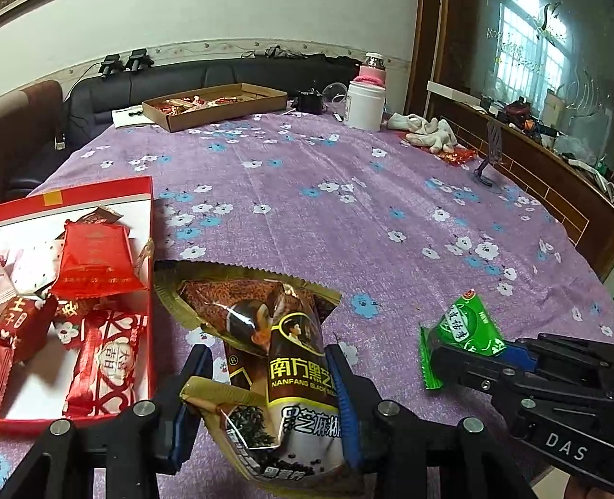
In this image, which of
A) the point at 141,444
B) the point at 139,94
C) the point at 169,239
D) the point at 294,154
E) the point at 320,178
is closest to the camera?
the point at 141,444

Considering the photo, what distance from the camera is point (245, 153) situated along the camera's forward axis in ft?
1.388

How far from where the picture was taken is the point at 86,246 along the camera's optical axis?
0.166m

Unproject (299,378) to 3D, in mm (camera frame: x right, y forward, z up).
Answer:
(-2, 78, -36)

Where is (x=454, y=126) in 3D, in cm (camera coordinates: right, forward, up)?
(77.2, 128.7, 63.3)

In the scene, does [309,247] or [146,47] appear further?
[146,47]

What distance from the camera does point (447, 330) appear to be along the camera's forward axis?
0.154m

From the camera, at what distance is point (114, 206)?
27.2cm

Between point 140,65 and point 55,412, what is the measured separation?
71.48 inches

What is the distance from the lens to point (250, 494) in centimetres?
9.9

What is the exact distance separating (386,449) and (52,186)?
1.513ft

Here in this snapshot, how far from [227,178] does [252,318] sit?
0.295 m

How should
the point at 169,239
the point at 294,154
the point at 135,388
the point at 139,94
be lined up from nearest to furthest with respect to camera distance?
1. the point at 135,388
2. the point at 169,239
3. the point at 294,154
4. the point at 139,94

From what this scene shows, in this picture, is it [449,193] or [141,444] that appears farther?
[449,193]

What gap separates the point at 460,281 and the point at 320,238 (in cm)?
14.3

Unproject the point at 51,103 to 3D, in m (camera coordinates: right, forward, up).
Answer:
(-1.437, 1.084, 0.922)

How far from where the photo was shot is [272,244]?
25.9 centimetres

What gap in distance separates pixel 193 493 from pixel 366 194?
342mm

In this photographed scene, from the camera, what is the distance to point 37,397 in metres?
0.101

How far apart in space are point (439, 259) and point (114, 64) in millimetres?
1859

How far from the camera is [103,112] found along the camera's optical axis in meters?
1.198

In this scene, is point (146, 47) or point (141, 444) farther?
point (146, 47)

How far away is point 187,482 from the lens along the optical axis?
97mm
